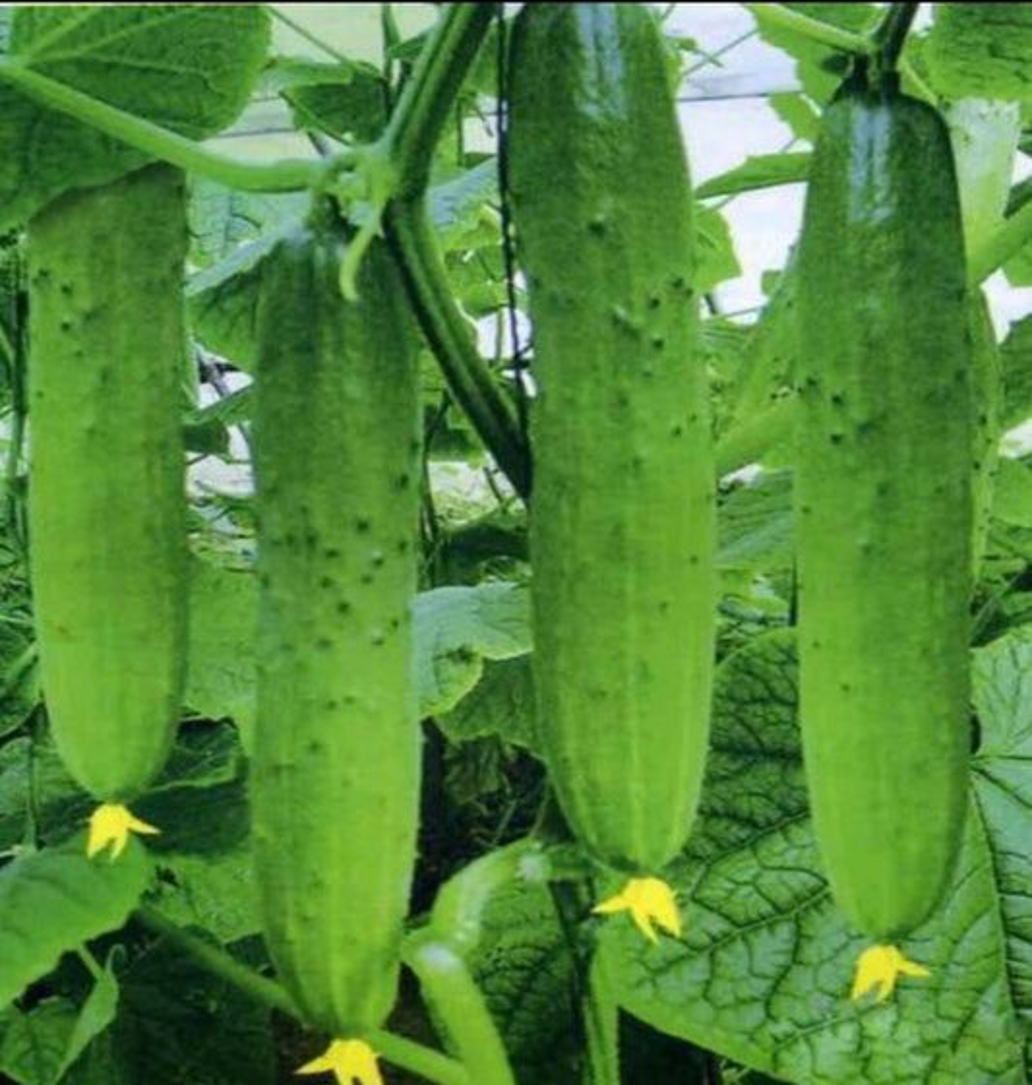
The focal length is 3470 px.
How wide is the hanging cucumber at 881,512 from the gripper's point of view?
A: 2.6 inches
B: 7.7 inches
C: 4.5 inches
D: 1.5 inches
D
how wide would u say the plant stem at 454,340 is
0.4 inches
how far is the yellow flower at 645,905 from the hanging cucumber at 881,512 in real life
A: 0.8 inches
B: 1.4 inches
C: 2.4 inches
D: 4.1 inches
D
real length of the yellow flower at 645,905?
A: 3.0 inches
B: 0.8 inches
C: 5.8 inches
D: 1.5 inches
B
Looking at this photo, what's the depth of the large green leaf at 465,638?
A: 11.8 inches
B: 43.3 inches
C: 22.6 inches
B
